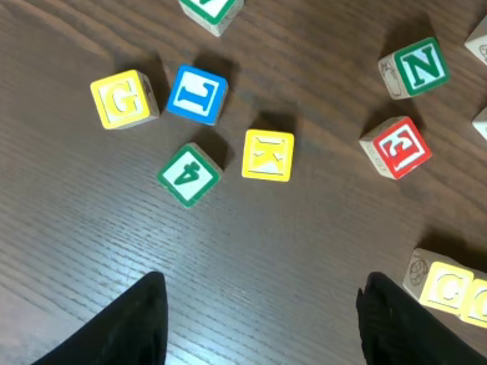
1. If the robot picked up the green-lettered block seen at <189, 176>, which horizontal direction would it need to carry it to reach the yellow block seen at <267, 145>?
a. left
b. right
b.
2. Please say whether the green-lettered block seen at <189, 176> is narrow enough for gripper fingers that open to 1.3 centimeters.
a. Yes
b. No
b.
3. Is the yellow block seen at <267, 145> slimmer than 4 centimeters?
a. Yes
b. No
a.
